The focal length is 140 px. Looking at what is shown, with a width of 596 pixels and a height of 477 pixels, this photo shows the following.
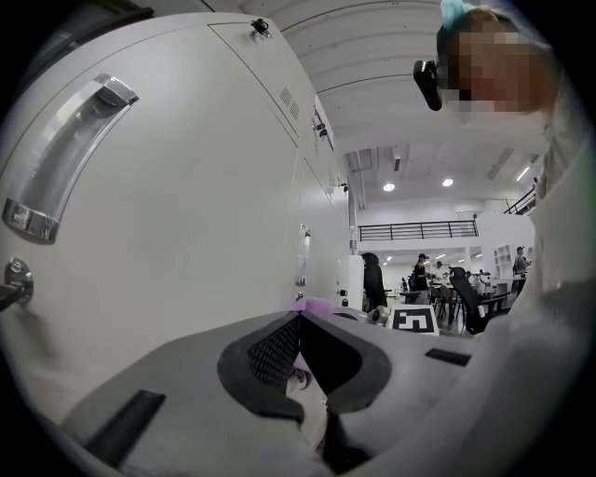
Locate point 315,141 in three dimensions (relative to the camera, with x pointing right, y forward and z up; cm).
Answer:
(4.7, 35.2, 27.8)

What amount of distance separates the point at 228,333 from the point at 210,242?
0.07 m

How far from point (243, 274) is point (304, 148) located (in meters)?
0.29

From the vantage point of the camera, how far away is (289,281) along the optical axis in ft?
0.66

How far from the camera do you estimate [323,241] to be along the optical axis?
0.35m

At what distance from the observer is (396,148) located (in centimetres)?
330.8

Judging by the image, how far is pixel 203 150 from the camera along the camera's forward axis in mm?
94

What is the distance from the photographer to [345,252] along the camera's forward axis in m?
0.64

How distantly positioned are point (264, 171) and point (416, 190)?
6612mm

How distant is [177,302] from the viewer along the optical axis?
74 millimetres

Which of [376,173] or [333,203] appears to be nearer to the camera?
[333,203]

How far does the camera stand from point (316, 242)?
30.6cm

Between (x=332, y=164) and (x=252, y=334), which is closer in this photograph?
(x=252, y=334)

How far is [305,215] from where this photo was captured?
0.874 feet

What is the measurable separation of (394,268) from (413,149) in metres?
4.33

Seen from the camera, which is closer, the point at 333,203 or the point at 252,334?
the point at 252,334

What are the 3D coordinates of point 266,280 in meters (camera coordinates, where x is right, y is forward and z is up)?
(-0.038, 0.160, -0.050)
